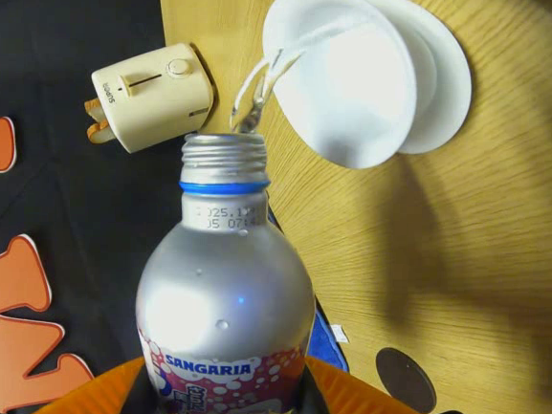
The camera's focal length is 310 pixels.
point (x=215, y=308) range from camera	3.2in
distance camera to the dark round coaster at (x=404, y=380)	9.3in
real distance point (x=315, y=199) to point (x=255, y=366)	8.6in
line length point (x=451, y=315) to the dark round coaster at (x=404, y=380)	5.3in
